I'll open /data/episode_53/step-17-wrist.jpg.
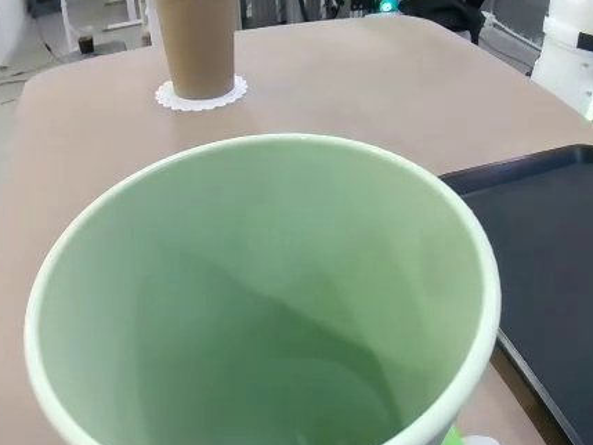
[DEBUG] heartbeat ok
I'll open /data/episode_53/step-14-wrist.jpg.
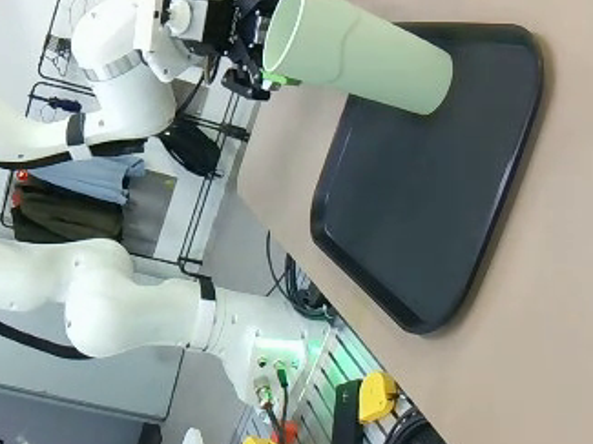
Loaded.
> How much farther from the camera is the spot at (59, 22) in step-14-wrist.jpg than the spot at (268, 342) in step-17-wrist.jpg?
374.1cm
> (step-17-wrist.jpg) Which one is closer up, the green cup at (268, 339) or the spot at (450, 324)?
the spot at (450, 324)
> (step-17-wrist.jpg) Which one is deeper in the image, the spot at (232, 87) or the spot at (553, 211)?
the spot at (232, 87)
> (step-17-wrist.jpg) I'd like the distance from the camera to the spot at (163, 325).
~12.6cm
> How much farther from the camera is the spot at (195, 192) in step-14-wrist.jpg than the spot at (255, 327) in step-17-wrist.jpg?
435.9cm
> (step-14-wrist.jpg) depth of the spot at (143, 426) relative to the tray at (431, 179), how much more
~409.7cm
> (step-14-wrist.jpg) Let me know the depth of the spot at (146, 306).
~95.3cm
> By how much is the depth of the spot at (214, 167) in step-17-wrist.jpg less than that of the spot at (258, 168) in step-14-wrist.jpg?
96.6cm
